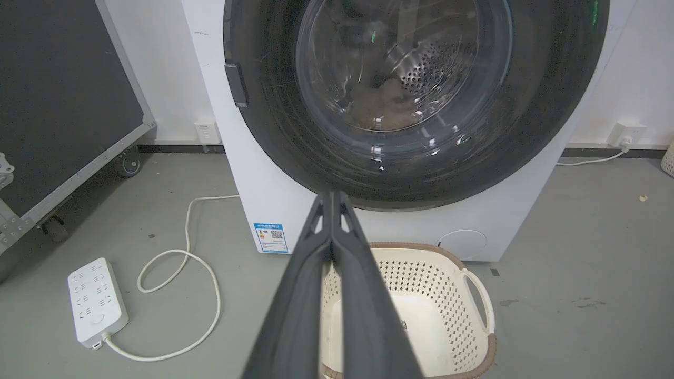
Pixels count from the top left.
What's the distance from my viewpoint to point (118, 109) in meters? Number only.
0.909
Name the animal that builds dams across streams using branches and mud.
The beaver.
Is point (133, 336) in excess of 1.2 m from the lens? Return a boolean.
false
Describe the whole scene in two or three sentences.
A white front-loading washing machine with a dark round door stands against a white wall on a grey floor. A cream basket with a brown rim sits in front of it, partly hidden by the dark gripper reaching in from the bottom of the view. A white power strip with a long cord lies on the floor to the left, near a dark panel on wheels.
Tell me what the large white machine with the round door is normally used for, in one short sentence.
It is normally used for washing clothes.
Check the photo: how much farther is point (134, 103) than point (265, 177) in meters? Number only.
0.464
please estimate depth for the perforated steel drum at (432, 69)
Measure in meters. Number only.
0.396
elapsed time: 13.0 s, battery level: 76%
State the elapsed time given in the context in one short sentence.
The elapsed time is 13.0 s.
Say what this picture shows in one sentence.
A dark gripper points toward a white front-loading washing machine with a cream basket on the floor in front of it.
